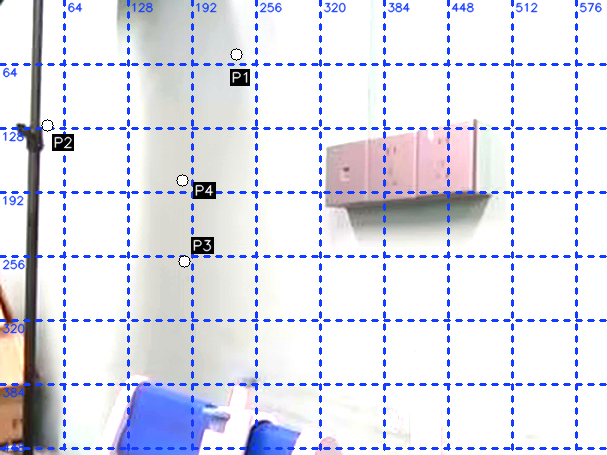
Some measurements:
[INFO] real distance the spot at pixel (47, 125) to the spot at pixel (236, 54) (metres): 0.90
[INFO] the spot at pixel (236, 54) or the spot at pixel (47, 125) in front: spot at pixel (236, 54)
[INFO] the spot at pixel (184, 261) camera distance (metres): 1.34
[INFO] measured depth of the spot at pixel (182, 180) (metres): 1.37
